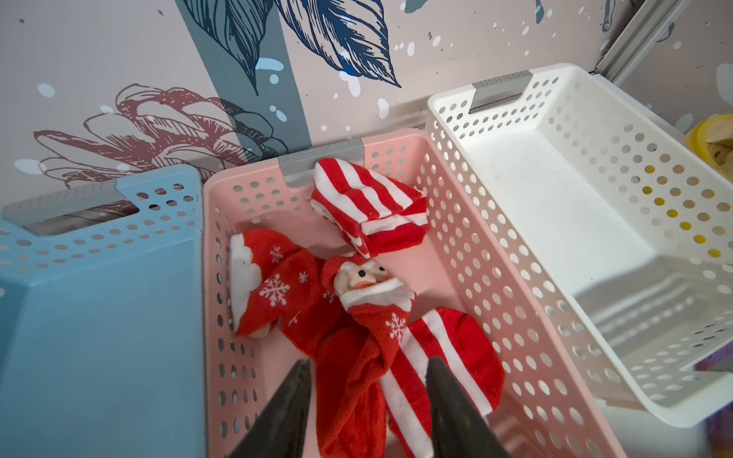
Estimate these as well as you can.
[request] Along the direction of approach, how far does the pink basket near <254, 186> lie ahead of the tips?
a: 10.3 centimeters
b: 16.5 centimeters
[reply] b
[request] I need to center on the pink basket near <254, 186>. Shift left or right?
a: right
b: left
[reply] b
[request] In the picture from the camera on the wrist, what's the up/down difference between the pink basket near <254, 186> and the gripper's direction line (centimeters)?
[reply] Up 0.9 centimeters.
